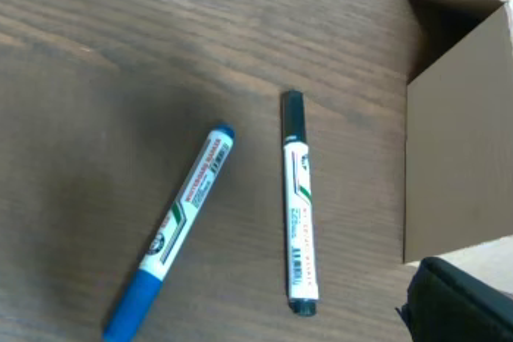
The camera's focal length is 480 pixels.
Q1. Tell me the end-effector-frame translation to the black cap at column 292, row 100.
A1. 71 millimeters to the right, then 60 millimeters down, then 220 millimeters forward

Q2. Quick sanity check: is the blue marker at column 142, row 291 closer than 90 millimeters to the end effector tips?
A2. no

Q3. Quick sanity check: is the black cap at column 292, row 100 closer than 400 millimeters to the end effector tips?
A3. yes

